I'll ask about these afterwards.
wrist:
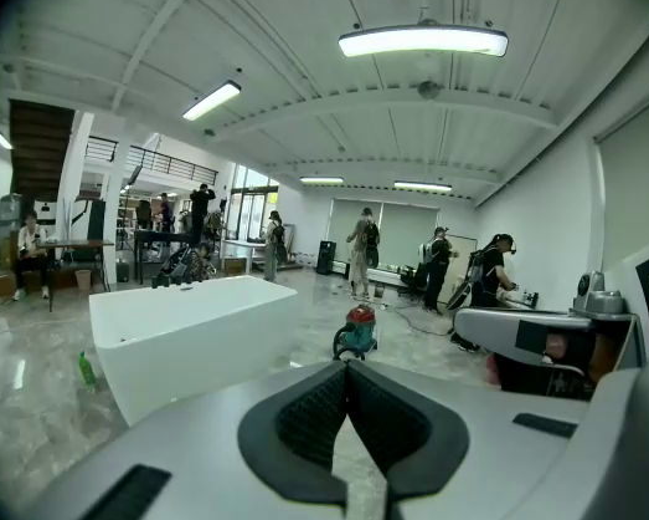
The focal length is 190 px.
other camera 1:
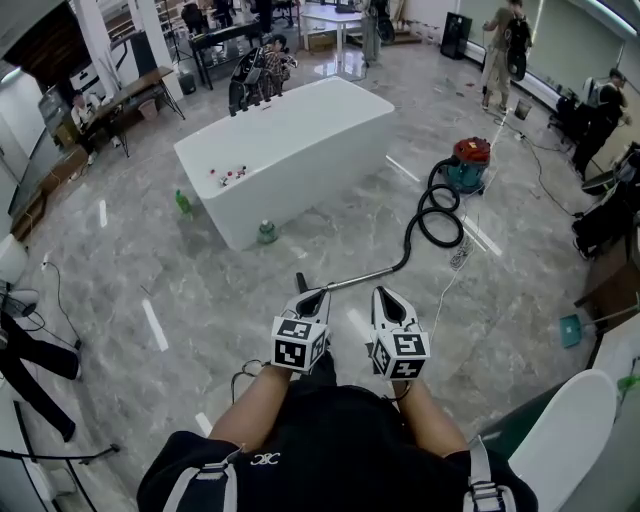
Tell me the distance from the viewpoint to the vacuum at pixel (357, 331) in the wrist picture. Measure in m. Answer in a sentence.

The distance from the camera to the vacuum at pixel (357, 331) in the wrist picture is 1.83 meters.

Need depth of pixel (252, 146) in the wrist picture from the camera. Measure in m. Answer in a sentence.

The estimated depth of pixel (252, 146) in the wrist picture from the camera is 3.72 meters.

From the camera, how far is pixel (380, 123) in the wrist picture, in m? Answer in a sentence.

From the lens, pixel (380, 123) in the wrist picture is about 2.42 meters away.

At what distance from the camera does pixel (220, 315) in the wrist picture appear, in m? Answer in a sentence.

Relative to the camera, pixel (220, 315) in the wrist picture sits at a depth of 1.06 meters.

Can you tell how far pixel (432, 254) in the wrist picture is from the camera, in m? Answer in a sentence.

Pixel (432, 254) in the wrist picture is at a depth of 3.41 meters.

